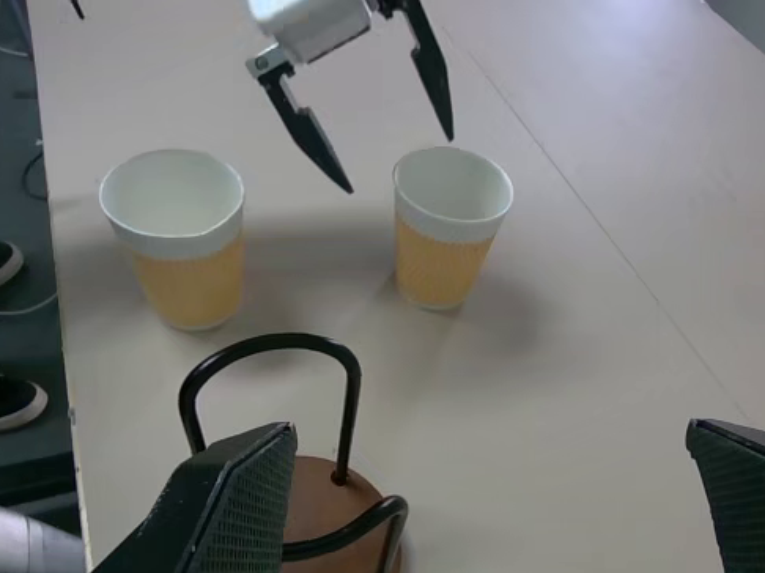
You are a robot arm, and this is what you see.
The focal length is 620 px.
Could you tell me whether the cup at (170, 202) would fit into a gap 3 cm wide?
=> no
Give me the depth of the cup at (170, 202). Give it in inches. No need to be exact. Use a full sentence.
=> The depth of the cup at (170, 202) is 14 in.
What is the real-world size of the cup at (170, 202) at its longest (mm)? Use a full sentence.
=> The maximum extent of the cup at (170, 202) is roughly 100 mm.
